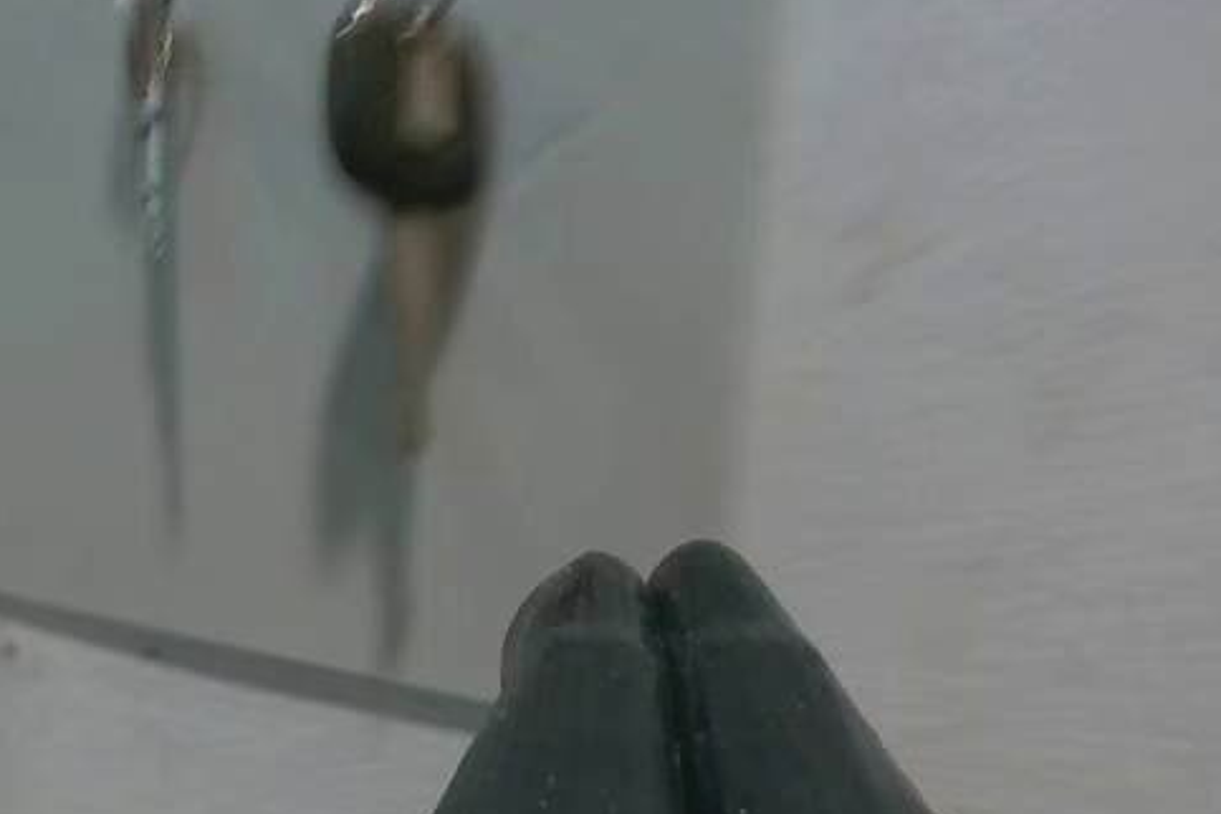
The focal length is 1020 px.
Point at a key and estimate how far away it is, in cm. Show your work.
Position in the image: (403, 72)
Edges: (407, 11), (407, 453)
Size in the image = 453 − 11 = 442 px
Actual size ≈ 8.6 cm
Distance = focal length × actual size / size in the image = 1020 × 8.6 / 442 = 19.8 cm
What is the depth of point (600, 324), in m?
0.197
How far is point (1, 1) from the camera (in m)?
0.229
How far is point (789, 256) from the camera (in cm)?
18.4
